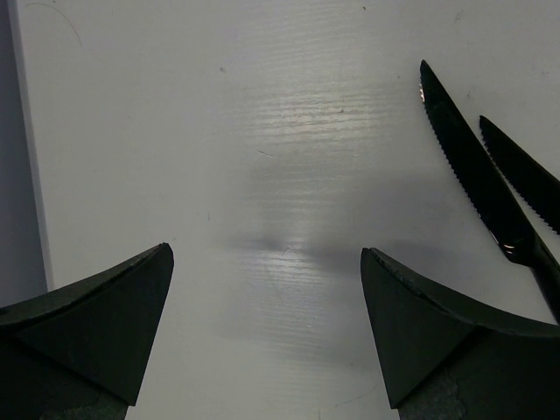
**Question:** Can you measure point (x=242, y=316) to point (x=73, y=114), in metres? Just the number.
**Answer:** 0.185

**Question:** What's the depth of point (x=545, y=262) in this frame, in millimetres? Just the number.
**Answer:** 179

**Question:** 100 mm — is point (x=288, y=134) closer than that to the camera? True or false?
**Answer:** false

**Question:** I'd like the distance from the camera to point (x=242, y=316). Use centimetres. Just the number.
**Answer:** 23.1

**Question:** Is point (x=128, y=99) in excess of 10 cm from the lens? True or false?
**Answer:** true

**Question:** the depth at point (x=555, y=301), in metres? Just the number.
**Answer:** 0.182

